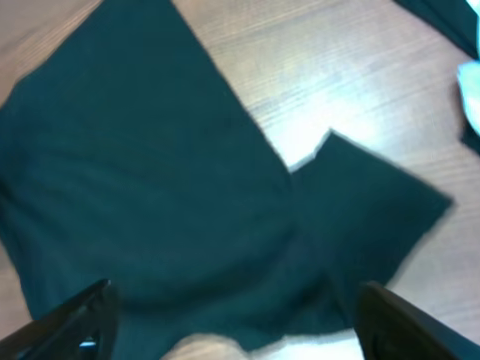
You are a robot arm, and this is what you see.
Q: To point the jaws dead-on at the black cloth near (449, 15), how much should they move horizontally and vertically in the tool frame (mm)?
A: Move 225 millimetres right and 87 millimetres up.
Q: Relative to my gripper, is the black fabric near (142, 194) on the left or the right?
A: Confirmed: left.
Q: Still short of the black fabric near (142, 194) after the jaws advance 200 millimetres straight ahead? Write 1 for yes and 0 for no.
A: 1
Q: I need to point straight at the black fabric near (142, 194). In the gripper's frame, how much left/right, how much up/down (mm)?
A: It's 137 millimetres left and 143 millimetres down.
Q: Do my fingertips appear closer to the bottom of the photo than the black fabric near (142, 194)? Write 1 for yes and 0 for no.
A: 1.
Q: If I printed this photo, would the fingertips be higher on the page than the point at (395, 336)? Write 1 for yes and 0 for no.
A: 1.
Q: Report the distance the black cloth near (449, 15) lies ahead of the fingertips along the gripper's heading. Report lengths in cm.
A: The black cloth near (449, 15) is 31.3 centimetres ahead.
